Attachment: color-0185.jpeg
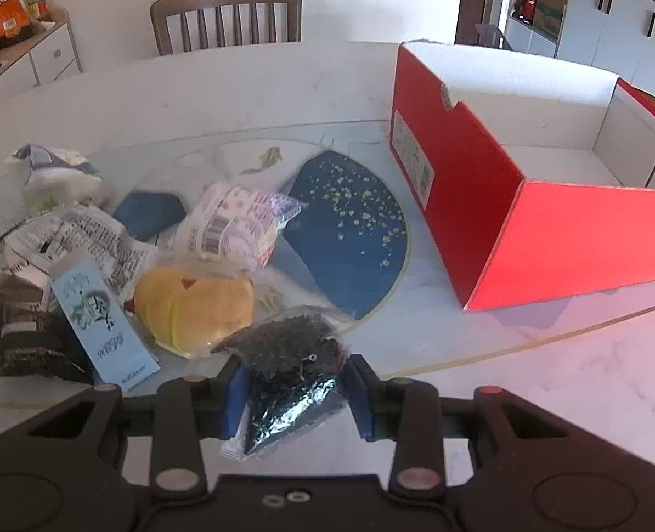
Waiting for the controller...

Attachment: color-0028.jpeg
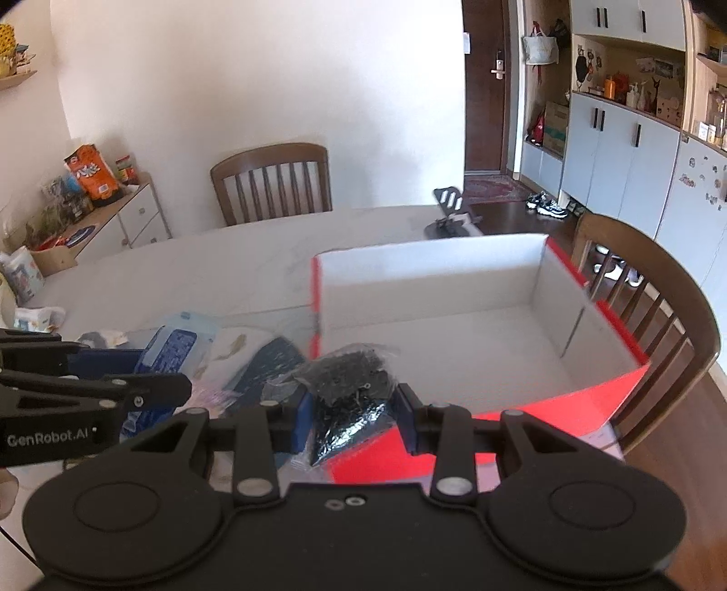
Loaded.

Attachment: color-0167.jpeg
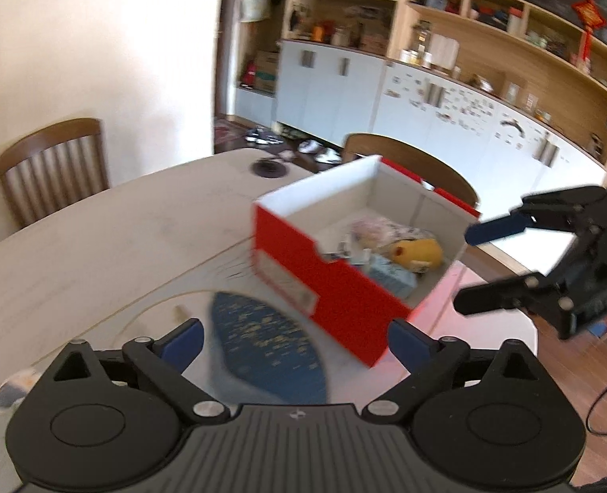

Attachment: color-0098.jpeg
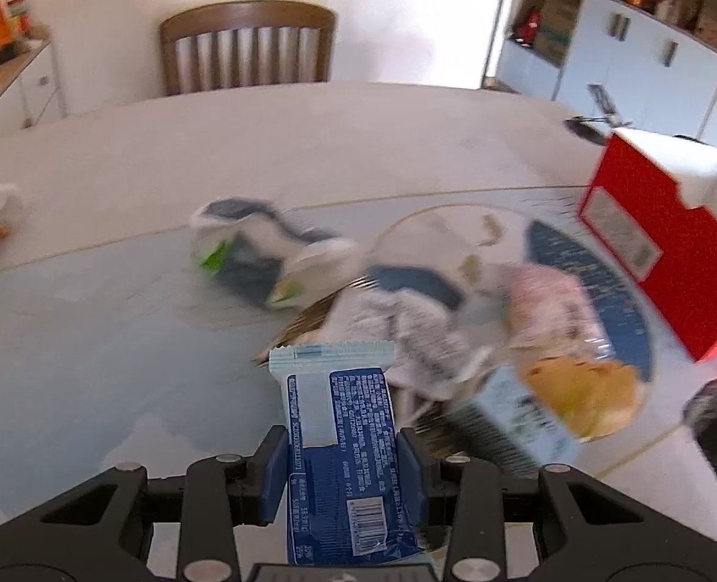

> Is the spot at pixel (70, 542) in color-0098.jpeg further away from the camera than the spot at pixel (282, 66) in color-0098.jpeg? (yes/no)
No.
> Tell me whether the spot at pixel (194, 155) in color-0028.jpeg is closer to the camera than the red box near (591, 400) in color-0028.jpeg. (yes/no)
No.
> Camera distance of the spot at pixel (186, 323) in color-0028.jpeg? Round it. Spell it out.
Nineteen centimetres.
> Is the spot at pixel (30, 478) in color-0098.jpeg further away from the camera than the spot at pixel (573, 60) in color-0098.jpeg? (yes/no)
No.
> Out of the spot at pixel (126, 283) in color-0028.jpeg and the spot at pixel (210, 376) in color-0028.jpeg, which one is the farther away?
The spot at pixel (126, 283) in color-0028.jpeg.
